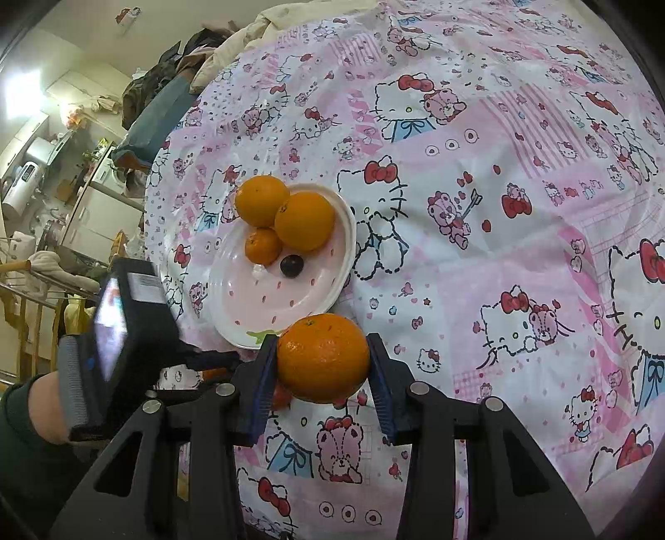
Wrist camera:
Camera-wise, the point at (233,271) or the point at (534,263), which is closer?
The point at (534,263).
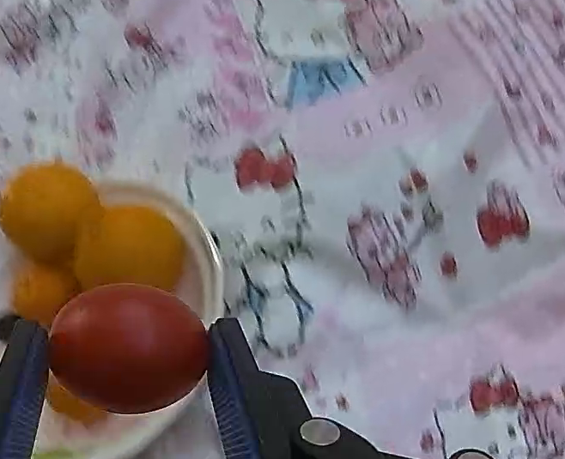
Camera-wise, the point at (0,134) or the point at (496,9), which is closer?
The point at (496,9).
